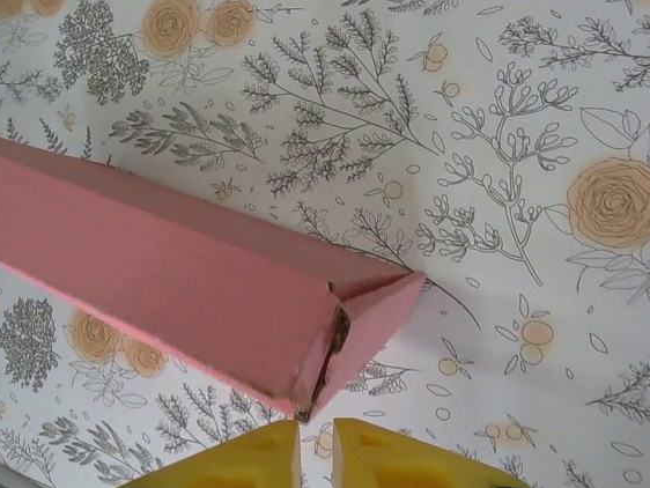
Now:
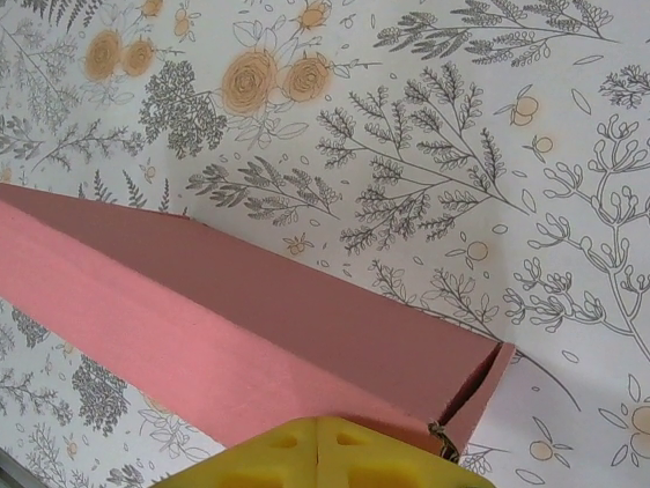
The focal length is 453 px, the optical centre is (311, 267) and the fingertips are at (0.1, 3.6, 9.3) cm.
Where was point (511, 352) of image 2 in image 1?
[422, 279]
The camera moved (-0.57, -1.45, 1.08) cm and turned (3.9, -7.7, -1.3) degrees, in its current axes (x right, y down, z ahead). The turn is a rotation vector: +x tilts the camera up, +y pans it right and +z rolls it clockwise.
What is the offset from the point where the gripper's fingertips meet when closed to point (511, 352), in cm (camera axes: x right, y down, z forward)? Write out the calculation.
Same point in image 1: (422, 279)
Lens distortion: small
Without the rotation = (422, 279) rotated by (-3.9, 7.7, 1.3) degrees = (489, 315)
Disparity in y = 315 - 352 = -37 px
Pixels from centre = 315 - 267 = 48 px
Depth = (focal length * move down - pixels from centre * move ahead) / disparity = (453 * (-1.45) - 48 * 1.08) / (-37) = (-656.85 - 51.84) / (-37) = -708.69 / (-37) = 19.2 cm
Right of the camera = (x - centre x) * depth / focal length = (511 - 311) * 19.2 / 453 = 8.5 cm
Down from the camera = (y - centre y) * depth / focal length = (352 - 267) * 19.2 / 453 = 3.6 cm
Offset = (right, down, depth) - fingertips = (8.5, 3.6, 19.2) - (0.1, 3.6, 9.3) = (8.4, 0.0, 9.9) cm
Between the fingers? no
